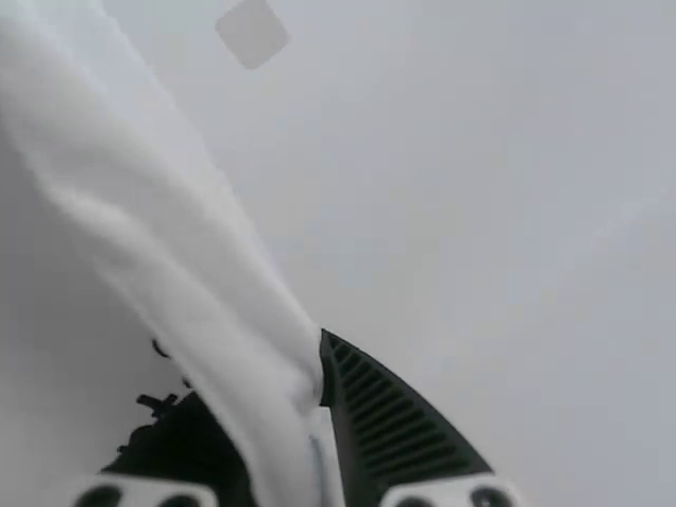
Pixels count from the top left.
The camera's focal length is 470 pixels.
<question>Tell me the distance from the viewpoint to the spot at [642, 436]. Measure in millimeters.</question>
<answer>Roughly 327 millimeters.</answer>
<question>If you measured straight from the spot at [557, 405] to the spot at [642, 436] with a ruler, what would you get, in millimeters?</question>
<answer>Somewhere around 75 millimeters.</answer>
<question>How far away from the viewer does the spot at [557, 405] sit, in millimeters?</question>
<answer>310 millimeters from the camera.</answer>
